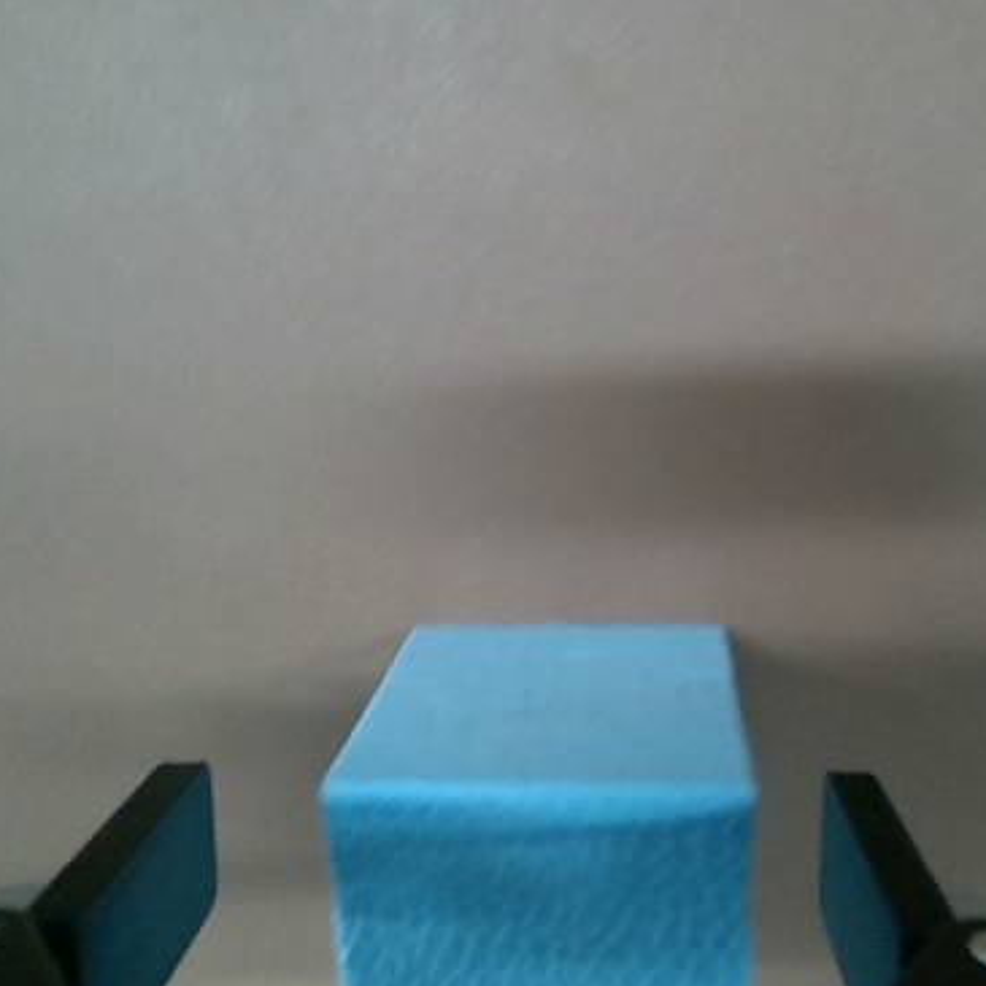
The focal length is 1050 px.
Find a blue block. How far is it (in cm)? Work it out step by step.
Pixel: (538, 792)
Edges: (328, 840), (752, 840)
Size in the image = 752 − 328 = 424 px
Real size ≈ 5.7 cm
Depth = focal length × real size ÷ size in the image = 1050 × 5.7 ÷ 424 = 14.1 cm
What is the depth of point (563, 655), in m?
0.185
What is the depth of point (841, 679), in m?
0.199
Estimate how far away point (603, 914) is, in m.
0.139
